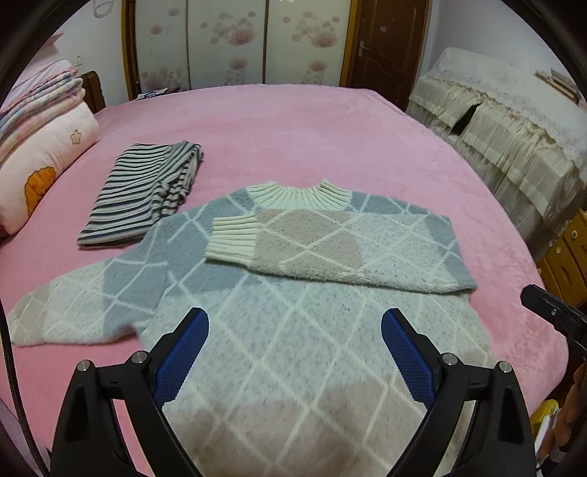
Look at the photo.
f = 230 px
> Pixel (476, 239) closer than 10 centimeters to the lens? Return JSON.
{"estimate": false}
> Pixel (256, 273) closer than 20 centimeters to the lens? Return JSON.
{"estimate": false}
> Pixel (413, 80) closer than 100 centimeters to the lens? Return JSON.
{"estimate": false}
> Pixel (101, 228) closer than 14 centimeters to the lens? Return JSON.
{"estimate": false}
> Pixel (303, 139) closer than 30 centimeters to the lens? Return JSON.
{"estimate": false}
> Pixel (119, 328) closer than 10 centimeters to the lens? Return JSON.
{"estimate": false}
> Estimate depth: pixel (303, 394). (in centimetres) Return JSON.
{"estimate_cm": 18.8}
